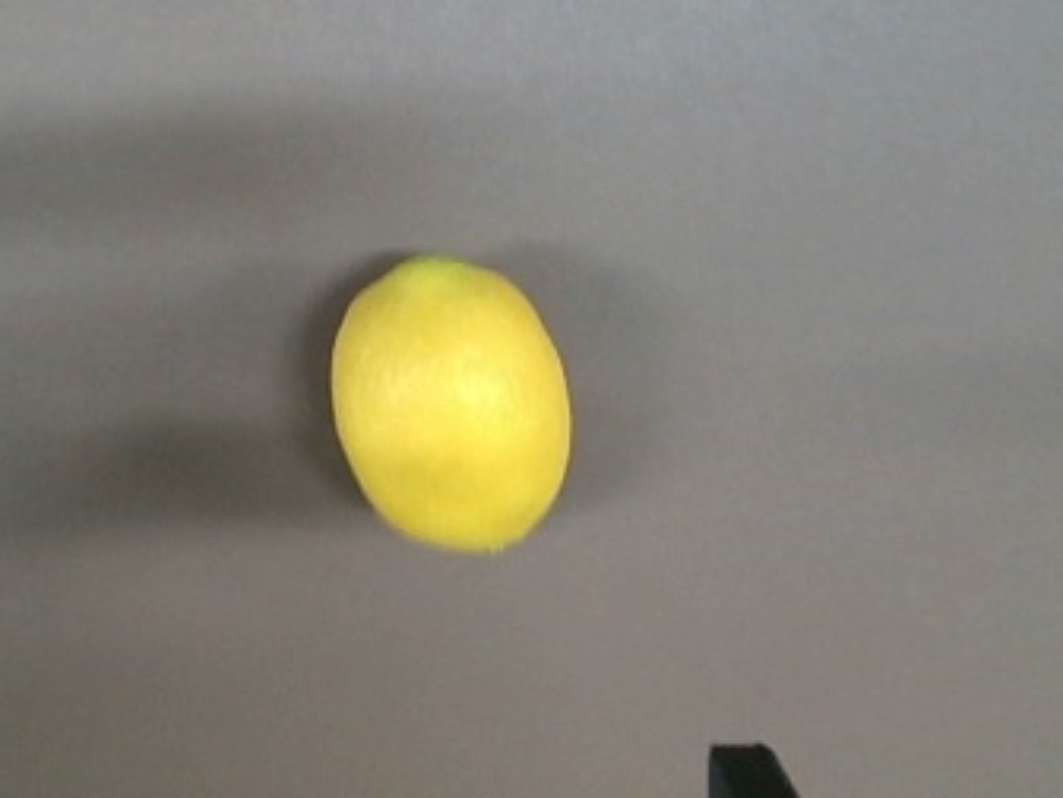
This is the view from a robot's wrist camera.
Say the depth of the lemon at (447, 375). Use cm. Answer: 30.5 centimeters
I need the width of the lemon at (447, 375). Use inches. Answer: 2.4 inches
